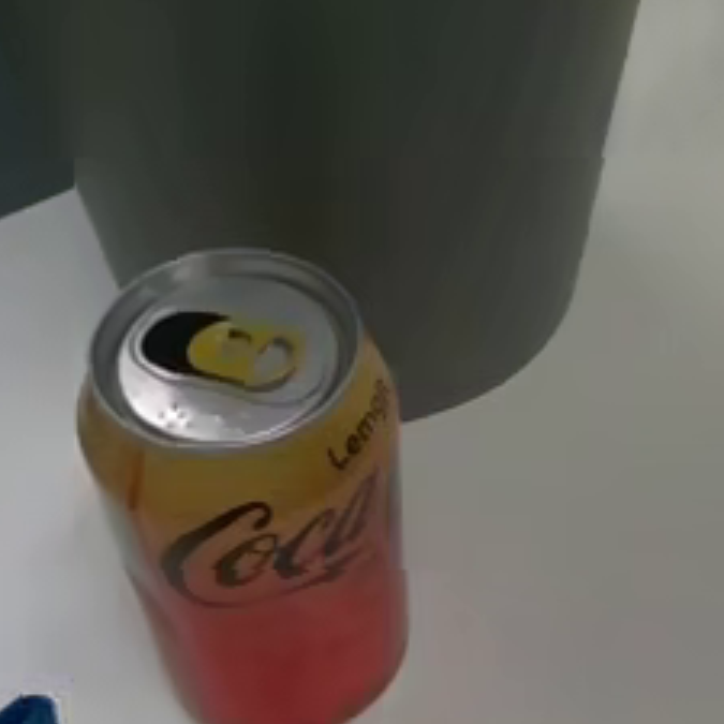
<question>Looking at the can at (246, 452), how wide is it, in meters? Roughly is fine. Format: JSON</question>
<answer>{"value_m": 0.06}</answer>
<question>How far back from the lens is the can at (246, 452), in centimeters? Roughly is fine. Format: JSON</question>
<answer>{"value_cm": 24}</answer>
